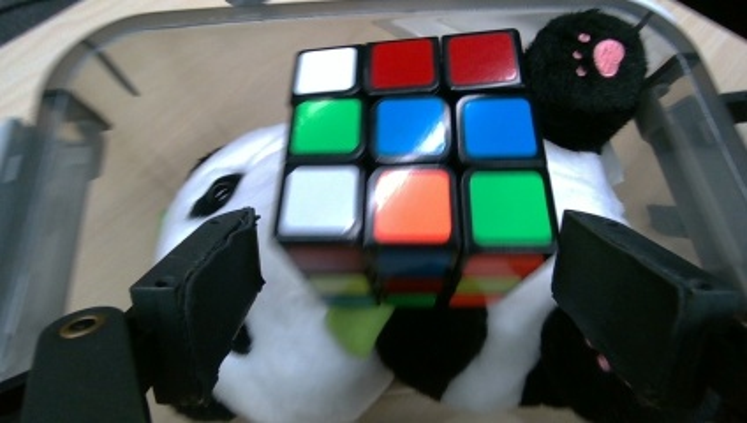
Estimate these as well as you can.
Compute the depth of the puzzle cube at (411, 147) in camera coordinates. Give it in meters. The depth is 0.095m.
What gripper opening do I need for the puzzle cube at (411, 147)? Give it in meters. roughly 0.019m
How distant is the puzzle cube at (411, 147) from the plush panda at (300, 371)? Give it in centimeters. That's roughly 9.3cm.
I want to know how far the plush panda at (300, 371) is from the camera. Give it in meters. Its depth is about 0.139m.
